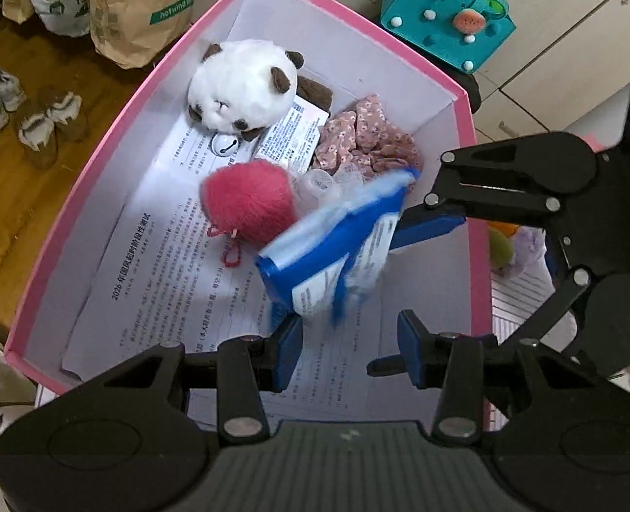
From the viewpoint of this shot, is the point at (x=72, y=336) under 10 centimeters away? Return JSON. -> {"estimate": false}
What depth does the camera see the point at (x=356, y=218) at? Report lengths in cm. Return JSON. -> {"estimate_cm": 15.6}
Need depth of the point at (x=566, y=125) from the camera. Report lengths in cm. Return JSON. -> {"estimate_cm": 102.6}
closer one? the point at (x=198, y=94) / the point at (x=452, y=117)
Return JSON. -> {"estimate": "point at (x=198, y=94)"}
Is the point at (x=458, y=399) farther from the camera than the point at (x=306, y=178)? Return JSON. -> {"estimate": false}
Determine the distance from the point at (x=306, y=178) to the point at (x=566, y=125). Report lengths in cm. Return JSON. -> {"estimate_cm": 126.7}
